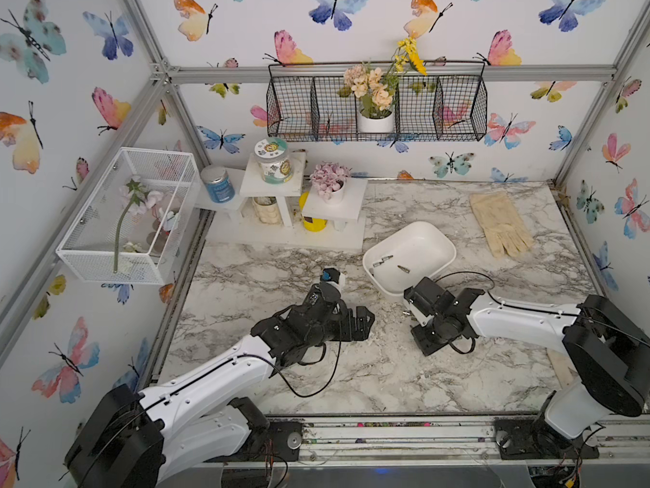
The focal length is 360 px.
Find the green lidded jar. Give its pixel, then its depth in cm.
(275, 166), 86.6 cm
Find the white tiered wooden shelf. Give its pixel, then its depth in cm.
(290, 215), 107.0 cm
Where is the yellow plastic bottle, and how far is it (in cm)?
(313, 225), 105.5 cm
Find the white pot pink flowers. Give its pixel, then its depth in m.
(329, 178), 0.886 m
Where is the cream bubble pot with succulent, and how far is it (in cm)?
(266, 206), 104.7 cm
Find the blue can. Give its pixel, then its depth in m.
(220, 189), 0.922 m
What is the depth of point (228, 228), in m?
1.096
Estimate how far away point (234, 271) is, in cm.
102.0
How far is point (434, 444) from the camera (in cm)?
75.7
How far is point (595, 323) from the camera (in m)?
0.513
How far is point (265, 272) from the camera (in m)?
1.020
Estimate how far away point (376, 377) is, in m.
0.838
